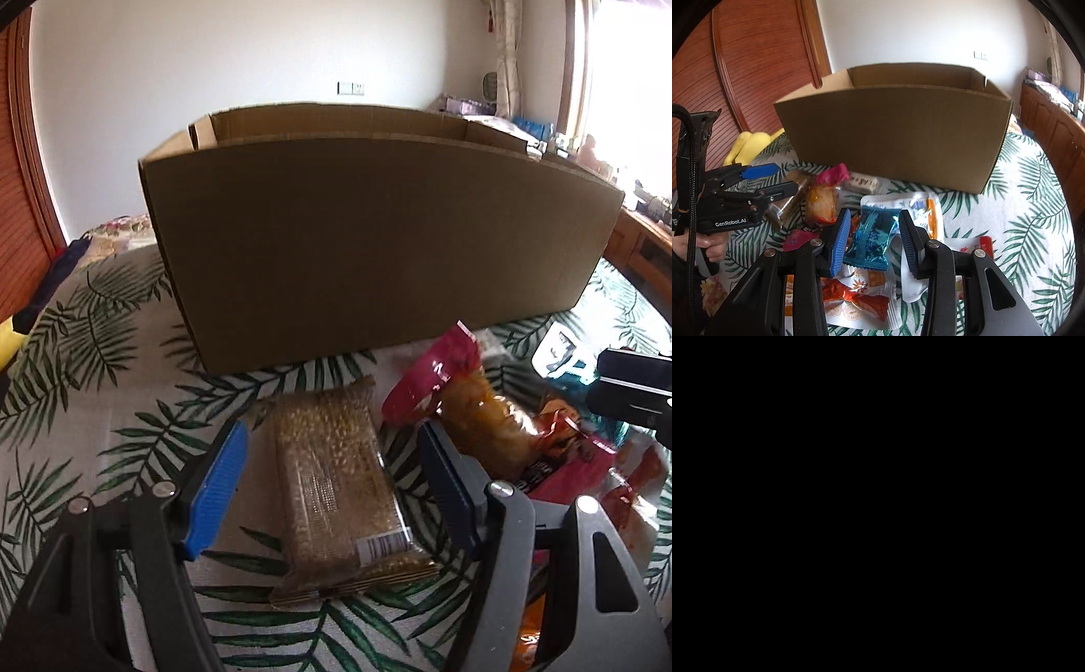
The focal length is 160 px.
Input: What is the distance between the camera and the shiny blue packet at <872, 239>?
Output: ~12.0 centimetres
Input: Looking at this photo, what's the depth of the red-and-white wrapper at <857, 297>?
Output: ~9.9 centimetres
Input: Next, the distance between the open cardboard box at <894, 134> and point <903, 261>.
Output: ~12.2 centimetres
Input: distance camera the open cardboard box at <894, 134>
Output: ~15.7 centimetres
